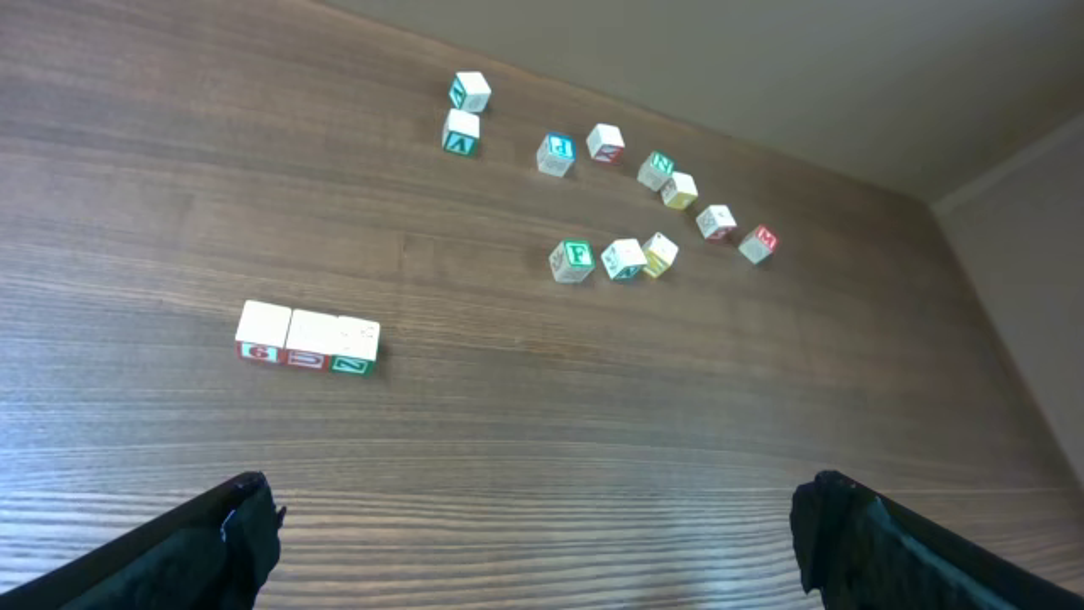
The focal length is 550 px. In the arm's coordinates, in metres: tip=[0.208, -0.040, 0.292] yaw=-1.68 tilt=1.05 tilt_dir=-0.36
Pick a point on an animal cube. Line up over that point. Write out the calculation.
Animal cube: pixel (265, 319)
Spot straight below the gripper: (337, 592)
Gap right in the picture ≈ -0.082 m
Gap up in the picture ≈ 0.160 m
Picture right, in the arm's axes = (cos(yaw), sin(yaw)) = (cos(-1.68), sin(-1.68)) = (-0.109, -0.994)
Picture up, in the arm's axes = (-sin(yaw), cos(yaw)) = (0.994, -0.109)
Move = gap right · picture right + gap up · picture up = -0.082 · (-0.109, -0.994) + 0.160 · (0.994, -0.109) = (0.168, 0.064) m
New position = tip + move = (0.208, -0.040) + (0.168, 0.064) = (0.376, 0.024) m
Length of the move = √(0.168² + 0.064²) = 0.180 m
Lined up to begin with (within 0.02 m)? 0.180 ≥ 0.02, so no
